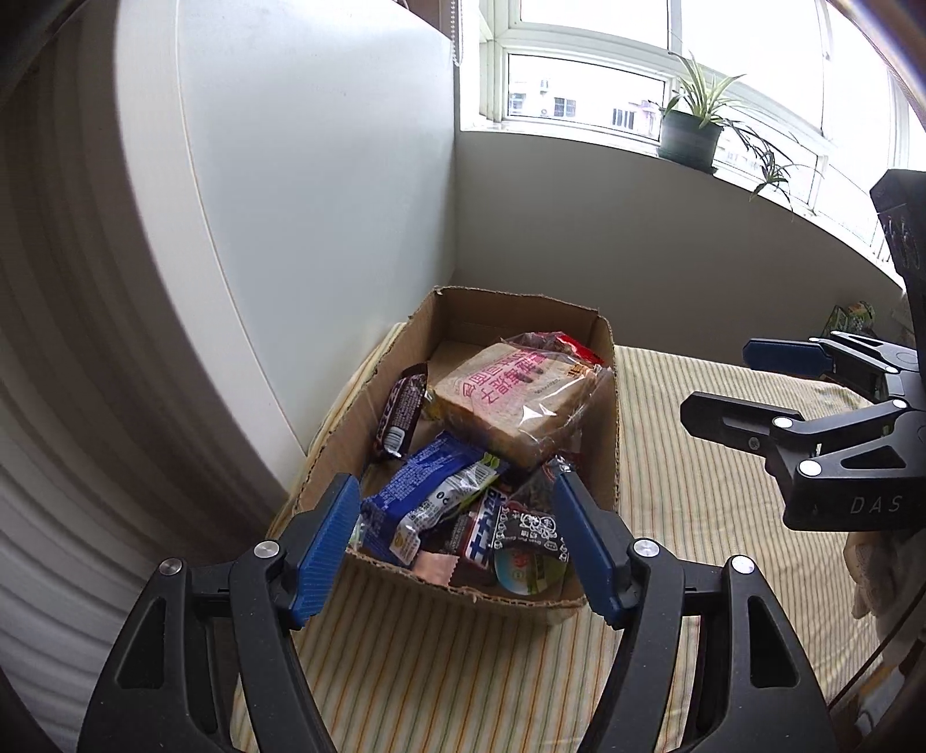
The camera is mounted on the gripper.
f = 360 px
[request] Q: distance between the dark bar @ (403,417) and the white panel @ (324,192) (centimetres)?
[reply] The distance is about 17.8cm.
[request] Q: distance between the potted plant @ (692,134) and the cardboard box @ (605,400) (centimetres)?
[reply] The distance is about 65.9cm.
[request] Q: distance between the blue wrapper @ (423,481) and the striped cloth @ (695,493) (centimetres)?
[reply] The distance is about 21.8cm.
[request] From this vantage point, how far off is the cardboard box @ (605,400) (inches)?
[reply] Somewhere near 9.6in.
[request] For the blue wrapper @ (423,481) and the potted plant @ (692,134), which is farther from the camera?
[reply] The farther one is the potted plant.
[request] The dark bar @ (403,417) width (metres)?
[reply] About 0.026m, judging by the image.
